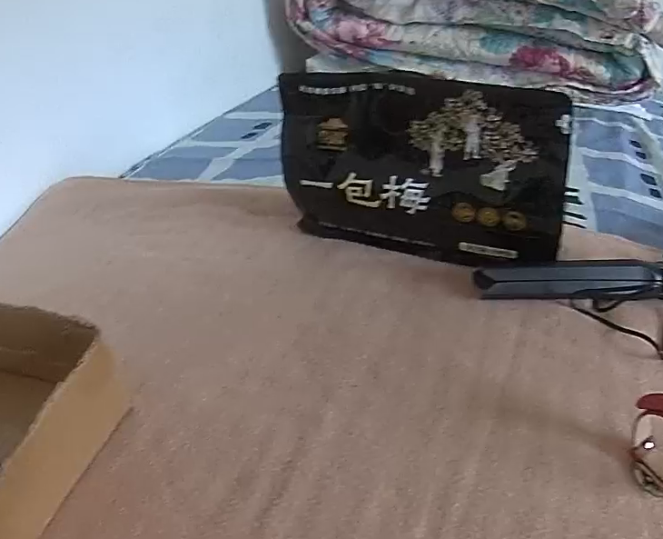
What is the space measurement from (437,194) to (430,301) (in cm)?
8.7

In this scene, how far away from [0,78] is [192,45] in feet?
1.274

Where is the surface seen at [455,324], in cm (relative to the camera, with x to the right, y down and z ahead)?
(8.9, 3.7, 39.5)

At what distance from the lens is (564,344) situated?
0.373 metres

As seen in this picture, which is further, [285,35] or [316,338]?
[285,35]

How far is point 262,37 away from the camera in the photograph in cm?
109.0

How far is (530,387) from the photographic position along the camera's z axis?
0.338 meters

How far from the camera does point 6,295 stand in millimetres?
476

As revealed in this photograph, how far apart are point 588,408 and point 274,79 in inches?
39.72

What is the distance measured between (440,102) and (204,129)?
1.903ft

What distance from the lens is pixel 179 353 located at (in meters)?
0.381

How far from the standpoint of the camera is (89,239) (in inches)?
21.63

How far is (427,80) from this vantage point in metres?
0.406

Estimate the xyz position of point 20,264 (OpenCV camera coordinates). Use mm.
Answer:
(-319, -22, 522)

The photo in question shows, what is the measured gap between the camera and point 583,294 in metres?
0.413

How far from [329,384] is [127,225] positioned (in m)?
0.327

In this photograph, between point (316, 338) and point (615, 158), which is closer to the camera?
point (316, 338)

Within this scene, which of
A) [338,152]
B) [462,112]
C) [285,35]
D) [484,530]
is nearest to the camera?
[484,530]

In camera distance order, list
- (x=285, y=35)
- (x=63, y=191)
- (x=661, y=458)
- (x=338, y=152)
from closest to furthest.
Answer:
1. (x=661, y=458)
2. (x=338, y=152)
3. (x=63, y=191)
4. (x=285, y=35)

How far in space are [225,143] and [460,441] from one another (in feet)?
2.111

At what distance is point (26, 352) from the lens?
0.351m

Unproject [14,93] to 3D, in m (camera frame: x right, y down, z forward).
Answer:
(-0.365, -0.239, 0.579)

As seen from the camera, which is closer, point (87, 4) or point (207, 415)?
point (207, 415)
